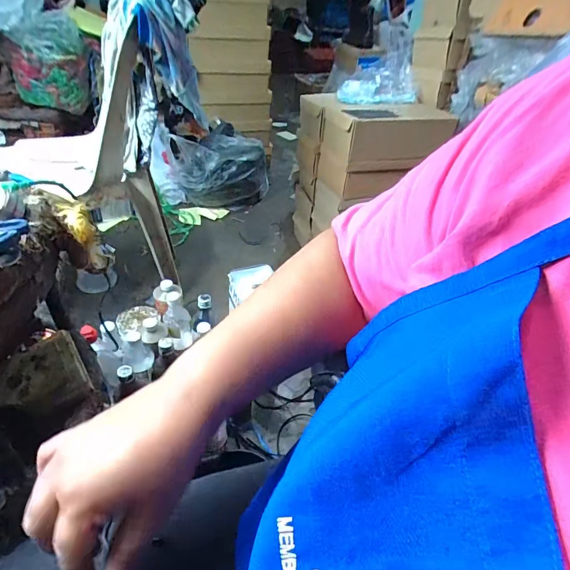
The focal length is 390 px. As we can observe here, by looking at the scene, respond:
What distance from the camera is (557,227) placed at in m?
0.163

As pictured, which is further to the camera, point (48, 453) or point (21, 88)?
point (21, 88)

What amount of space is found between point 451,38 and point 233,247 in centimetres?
90.4

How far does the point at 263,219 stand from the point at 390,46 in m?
1.342

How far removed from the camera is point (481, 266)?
7.35 inches

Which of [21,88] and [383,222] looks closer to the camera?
[383,222]

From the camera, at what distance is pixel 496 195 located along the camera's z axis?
0.182 metres

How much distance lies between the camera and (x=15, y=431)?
0.463 metres

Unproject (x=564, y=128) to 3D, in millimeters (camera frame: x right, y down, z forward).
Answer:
(121, -68, 177)

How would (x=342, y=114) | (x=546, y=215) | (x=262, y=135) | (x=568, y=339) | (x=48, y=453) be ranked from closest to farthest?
(x=568, y=339), (x=546, y=215), (x=48, y=453), (x=342, y=114), (x=262, y=135)

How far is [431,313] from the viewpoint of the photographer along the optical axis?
0.199 m

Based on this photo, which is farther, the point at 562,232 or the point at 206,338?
the point at 206,338

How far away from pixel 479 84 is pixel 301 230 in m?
0.687

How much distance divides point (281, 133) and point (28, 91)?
1387 mm

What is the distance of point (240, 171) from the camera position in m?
1.570

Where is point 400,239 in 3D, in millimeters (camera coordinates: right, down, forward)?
(77, -30, 264)

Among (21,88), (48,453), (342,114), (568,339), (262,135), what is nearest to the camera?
(568,339)

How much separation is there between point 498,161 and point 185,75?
30.26 inches

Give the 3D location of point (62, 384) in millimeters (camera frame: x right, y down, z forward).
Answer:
(-313, 140, 523)

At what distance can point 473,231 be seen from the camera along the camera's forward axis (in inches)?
7.33

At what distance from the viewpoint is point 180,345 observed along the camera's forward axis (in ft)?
3.120

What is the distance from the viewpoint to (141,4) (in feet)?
2.259

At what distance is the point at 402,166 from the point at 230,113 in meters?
0.994
